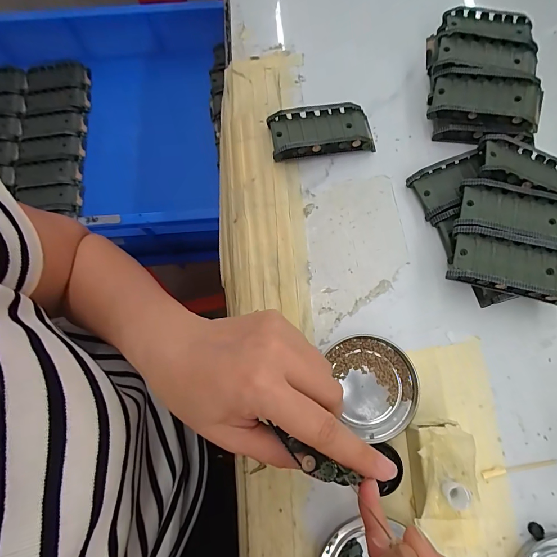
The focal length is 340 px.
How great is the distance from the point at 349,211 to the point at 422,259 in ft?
0.26

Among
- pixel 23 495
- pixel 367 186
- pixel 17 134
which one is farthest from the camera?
pixel 17 134

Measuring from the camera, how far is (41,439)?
0.597 feet

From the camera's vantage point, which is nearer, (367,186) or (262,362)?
(262,362)

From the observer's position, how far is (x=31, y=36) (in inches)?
22.77

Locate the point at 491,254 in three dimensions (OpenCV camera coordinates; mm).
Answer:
(170, -19, 257)

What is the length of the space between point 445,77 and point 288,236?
0.21m

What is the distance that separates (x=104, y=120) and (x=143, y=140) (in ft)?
0.23

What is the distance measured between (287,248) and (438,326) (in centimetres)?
14.5

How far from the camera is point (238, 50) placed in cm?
38.6

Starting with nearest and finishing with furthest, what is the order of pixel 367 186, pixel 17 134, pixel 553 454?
pixel 553 454 → pixel 367 186 → pixel 17 134

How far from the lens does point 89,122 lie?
23.30 inches

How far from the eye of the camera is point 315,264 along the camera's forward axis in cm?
29.8

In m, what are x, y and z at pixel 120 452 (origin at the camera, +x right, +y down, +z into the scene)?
(-0.098, 0.111, 0.218)

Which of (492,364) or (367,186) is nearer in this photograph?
(492,364)

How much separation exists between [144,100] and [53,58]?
5.92 inches

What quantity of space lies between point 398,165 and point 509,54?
146 millimetres

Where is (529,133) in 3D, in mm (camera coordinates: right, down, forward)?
(232, -132, 302)

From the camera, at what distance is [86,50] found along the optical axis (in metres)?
0.60

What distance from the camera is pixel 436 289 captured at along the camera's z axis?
282 millimetres

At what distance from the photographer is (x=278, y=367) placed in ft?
0.58

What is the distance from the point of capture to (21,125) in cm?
58.2

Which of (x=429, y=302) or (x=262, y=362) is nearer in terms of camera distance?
(x=262, y=362)
